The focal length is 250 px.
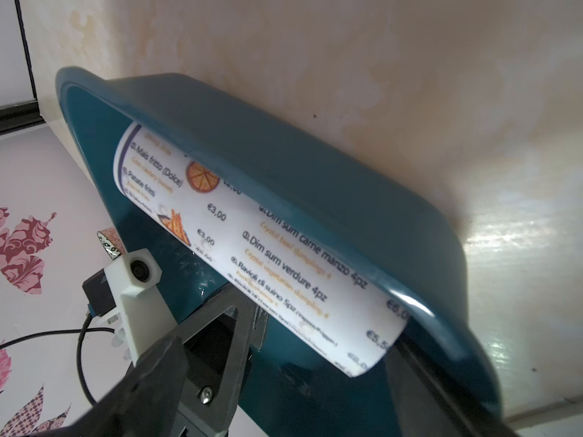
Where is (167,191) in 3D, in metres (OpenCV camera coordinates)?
(-0.055, -0.011, 0.106)

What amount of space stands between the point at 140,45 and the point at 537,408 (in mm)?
341

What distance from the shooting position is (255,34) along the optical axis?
123mm

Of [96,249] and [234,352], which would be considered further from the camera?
[96,249]

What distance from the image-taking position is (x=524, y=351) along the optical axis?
132mm

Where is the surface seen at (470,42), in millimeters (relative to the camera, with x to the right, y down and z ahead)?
(60, -55, 82)

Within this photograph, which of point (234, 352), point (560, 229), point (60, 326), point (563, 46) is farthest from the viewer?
point (60, 326)

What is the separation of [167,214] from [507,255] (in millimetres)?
153

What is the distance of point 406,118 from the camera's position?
0.10 m

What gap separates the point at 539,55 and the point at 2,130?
2.310ft

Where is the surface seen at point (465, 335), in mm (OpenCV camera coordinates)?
(44, 27, 64)

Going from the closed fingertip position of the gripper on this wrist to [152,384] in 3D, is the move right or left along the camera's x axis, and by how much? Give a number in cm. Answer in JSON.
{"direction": "left", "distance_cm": 4.1}

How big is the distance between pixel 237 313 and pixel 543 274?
15.7cm

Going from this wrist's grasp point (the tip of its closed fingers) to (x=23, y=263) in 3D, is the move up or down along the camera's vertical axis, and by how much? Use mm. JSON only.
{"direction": "down", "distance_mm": 30}

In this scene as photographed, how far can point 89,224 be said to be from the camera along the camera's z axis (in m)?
0.51

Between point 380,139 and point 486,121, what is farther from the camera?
point 380,139

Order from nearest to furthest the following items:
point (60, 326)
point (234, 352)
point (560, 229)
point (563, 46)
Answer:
point (563, 46), point (560, 229), point (234, 352), point (60, 326)

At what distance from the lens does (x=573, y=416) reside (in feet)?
0.44

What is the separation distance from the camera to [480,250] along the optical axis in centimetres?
11.8

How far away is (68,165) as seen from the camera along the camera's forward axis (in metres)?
0.50

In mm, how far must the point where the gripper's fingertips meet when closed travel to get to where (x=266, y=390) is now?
292

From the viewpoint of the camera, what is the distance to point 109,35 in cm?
19.7

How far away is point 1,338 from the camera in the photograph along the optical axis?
1.344ft

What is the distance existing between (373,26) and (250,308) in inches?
6.02

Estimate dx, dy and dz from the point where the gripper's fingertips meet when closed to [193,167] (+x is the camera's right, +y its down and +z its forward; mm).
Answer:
(-39, -67, 4)

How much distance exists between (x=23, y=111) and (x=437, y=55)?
2.135 ft

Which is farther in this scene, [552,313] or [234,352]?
[234,352]
